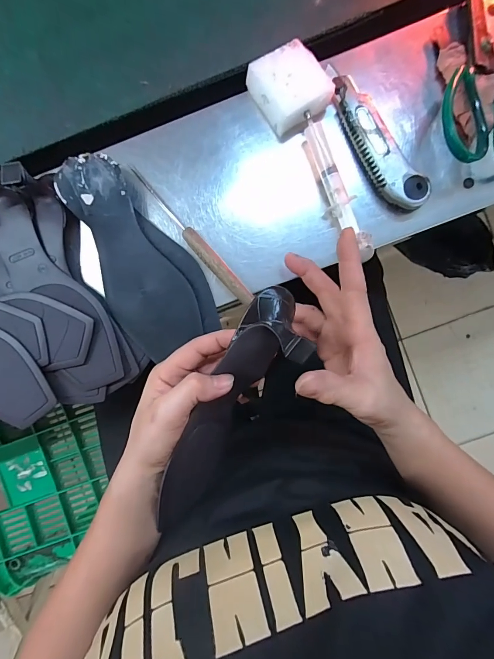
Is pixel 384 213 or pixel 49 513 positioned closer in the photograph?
pixel 384 213

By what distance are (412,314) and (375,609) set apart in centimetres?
111.2

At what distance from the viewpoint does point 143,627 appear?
0.19m

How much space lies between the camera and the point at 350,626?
0.17 meters

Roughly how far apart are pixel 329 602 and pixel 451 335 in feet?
3.96

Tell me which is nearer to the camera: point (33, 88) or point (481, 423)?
point (33, 88)

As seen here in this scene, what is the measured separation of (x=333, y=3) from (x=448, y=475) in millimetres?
489

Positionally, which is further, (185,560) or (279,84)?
(279,84)

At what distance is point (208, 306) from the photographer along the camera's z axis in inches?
13.90

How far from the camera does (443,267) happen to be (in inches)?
28.35

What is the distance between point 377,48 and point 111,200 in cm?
30.8

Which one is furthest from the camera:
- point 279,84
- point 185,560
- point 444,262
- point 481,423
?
point 481,423

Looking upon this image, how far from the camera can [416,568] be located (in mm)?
185

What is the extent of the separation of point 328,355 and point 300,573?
17.6 cm

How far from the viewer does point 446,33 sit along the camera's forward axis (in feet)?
1.11

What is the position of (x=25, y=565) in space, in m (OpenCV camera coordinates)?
(-0.392, 0.418, 0.601)

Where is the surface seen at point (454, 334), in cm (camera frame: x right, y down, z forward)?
(71.6, 1.9, 117.4)

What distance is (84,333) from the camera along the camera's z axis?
33.4cm

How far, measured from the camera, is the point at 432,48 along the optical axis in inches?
13.57

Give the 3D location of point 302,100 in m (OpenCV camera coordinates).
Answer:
(0.052, -0.216, 0.320)

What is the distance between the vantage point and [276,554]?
8.04 inches

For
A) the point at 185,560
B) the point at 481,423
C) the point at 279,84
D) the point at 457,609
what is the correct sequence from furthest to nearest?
the point at 481,423 > the point at 279,84 > the point at 185,560 > the point at 457,609

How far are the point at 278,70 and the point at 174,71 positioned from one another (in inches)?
5.02
